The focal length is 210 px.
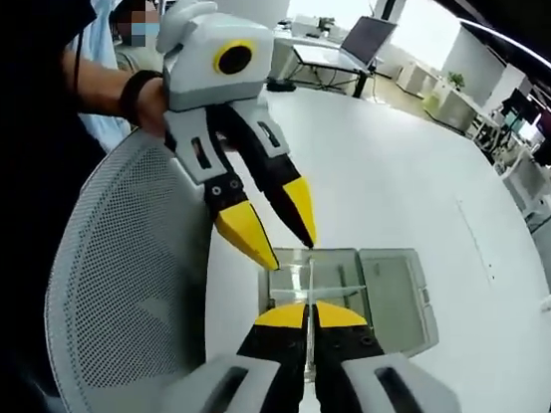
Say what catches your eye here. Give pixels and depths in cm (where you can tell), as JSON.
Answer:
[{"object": "white table", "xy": [416, 176], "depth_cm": 44.2}, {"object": "divider", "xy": [310, 278]}, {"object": "laptop", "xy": [367, 53], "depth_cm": 60.0}, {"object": "clear dual guide fixture", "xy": [387, 288]}]

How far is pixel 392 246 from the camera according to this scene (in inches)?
12.43

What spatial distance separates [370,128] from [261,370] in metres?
0.64

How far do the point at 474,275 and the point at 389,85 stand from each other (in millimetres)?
4651

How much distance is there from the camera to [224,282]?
0.856ft

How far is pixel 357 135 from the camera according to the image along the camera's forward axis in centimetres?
50.9

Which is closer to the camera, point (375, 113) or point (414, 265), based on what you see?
point (414, 265)

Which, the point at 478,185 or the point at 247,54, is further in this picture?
the point at 478,185

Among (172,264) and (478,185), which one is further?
(478,185)

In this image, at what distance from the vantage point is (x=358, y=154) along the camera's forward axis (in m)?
0.46

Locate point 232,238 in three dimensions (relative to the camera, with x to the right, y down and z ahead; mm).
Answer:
(-25, 19, 121)

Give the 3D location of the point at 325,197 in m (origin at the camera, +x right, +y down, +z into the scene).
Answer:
(0.088, -0.016, 0.365)

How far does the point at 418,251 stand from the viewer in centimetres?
31.3

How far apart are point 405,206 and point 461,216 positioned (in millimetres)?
208

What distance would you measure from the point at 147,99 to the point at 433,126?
102.9cm

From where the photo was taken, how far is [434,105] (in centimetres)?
275.2

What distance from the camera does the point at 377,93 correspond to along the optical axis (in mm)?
2891

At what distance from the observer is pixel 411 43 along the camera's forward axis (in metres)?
2.77
